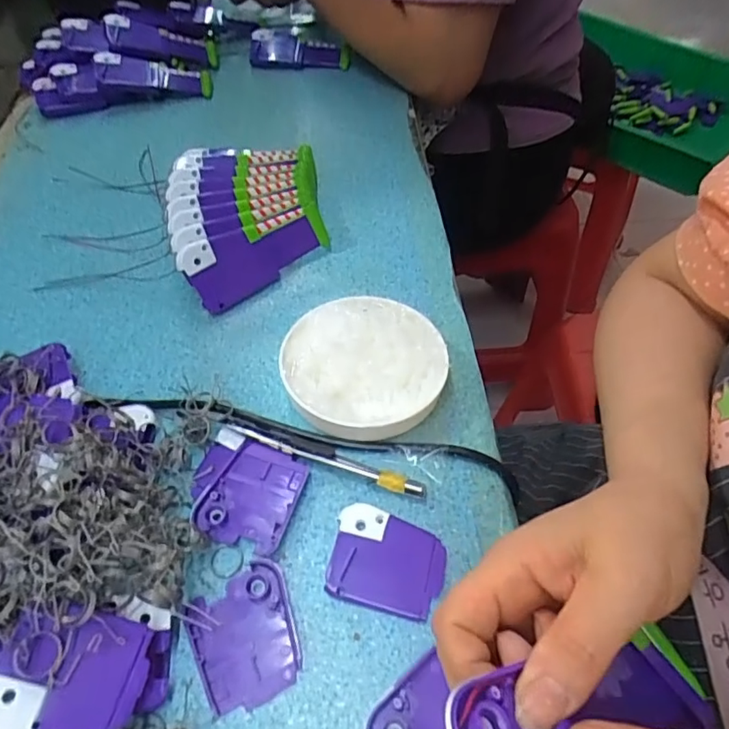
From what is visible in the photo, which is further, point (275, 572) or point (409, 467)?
point (409, 467)

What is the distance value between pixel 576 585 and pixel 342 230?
346 mm

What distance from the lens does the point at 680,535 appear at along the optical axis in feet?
0.685

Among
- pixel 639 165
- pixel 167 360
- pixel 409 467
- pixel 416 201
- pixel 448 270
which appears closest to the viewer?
pixel 409 467

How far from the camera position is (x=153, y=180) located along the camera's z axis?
50.8 cm

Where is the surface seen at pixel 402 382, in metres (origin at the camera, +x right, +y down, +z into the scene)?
(0.025, 0.012, 0.358)

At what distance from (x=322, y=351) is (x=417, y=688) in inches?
7.81

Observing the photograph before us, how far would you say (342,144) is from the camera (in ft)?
1.771

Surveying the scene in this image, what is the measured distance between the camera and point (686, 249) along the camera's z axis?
1.087ft

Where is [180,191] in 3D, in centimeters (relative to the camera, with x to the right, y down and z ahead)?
(-14.7, -13.9, 43.4)

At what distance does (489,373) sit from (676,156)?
498 millimetres

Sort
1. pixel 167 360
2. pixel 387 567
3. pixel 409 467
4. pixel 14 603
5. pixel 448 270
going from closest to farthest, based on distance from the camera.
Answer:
pixel 14 603 < pixel 387 567 < pixel 409 467 < pixel 167 360 < pixel 448 270

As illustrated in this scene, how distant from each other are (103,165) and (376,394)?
0.375 meters

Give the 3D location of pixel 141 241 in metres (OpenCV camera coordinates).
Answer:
(-0.187, -0.104, 0.454)

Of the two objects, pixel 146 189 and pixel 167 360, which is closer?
pixel 167 360

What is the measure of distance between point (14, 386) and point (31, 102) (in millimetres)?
407

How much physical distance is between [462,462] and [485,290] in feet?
3.584

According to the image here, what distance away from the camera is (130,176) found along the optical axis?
51.6cm

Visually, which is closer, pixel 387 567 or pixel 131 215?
pixel 387 567

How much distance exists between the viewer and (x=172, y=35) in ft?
2.123

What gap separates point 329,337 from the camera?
0.362 m

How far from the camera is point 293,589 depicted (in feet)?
0.962

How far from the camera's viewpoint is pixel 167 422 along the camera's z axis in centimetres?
34.6
